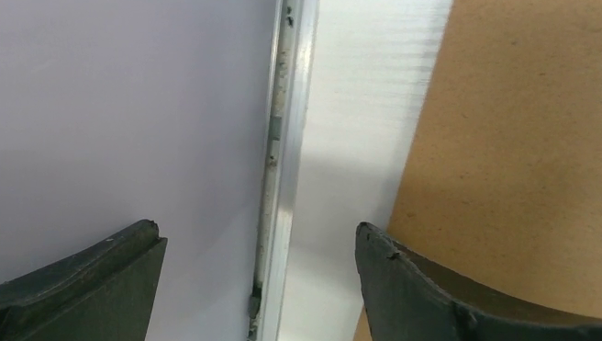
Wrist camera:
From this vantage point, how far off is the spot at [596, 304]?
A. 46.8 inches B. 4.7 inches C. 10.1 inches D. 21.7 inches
B
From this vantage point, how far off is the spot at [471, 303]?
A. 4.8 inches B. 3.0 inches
B
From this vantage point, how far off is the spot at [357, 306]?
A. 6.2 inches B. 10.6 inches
A
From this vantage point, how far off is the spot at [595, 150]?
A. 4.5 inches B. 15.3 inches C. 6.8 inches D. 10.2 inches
A
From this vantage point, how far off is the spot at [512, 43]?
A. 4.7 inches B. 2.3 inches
A
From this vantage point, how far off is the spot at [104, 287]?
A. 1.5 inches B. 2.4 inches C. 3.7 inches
C
